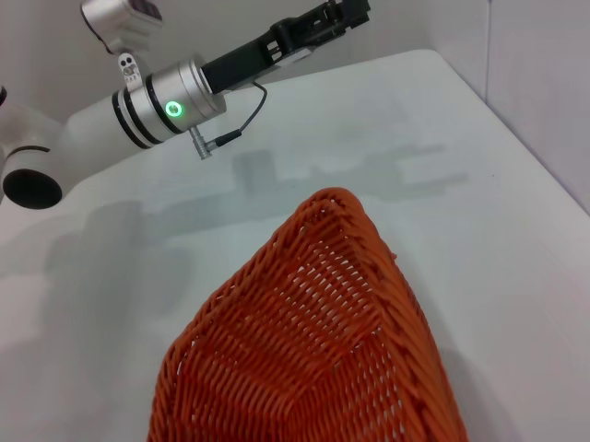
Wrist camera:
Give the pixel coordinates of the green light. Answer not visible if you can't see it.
x=172, y=106
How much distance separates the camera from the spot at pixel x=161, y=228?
68.3 cm from the camera.
